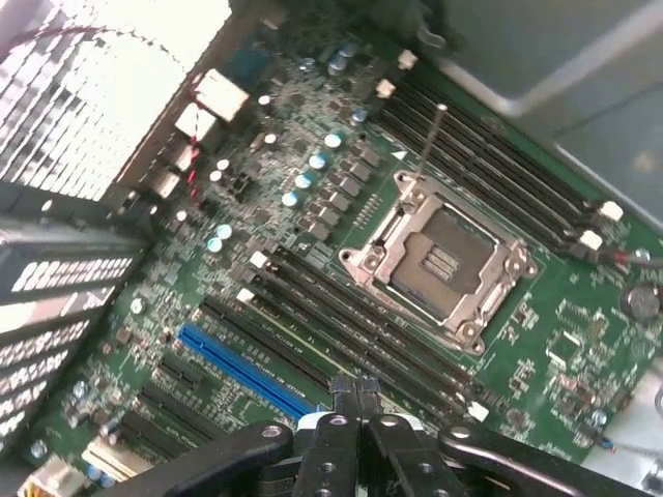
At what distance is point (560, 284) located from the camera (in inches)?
9.60

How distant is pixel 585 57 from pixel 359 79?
114mm

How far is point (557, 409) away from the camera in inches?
9.65

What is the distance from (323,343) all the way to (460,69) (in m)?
0.177

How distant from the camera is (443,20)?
206 mm

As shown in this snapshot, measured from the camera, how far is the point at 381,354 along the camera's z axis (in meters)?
0.238

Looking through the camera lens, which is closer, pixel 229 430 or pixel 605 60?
pixel 605 60

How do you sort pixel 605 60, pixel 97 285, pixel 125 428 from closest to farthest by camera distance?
pixel 605 60, pixel 97 285, pixel 125 428

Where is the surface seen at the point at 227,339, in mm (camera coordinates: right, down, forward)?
(-60, 50, 237)

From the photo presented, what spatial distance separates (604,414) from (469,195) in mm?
157

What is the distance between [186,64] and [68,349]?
6.36 inches

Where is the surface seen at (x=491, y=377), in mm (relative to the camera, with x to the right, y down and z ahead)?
(97, 74, 243)

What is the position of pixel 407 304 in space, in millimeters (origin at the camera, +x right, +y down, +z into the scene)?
(45, 30, 238)

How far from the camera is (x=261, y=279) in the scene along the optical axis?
0.747ft

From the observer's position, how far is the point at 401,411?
0.785ft

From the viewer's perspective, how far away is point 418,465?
0.080m

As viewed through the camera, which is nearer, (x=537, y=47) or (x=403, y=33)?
(x=537, y=47)

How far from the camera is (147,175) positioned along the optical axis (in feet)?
0.715

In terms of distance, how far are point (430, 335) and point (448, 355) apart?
1.6 cm

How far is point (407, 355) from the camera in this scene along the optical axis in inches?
9.32

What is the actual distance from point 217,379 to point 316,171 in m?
0.134

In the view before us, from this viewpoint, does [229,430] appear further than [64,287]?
Yes

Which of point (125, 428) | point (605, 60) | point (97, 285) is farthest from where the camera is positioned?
point (125, 428)
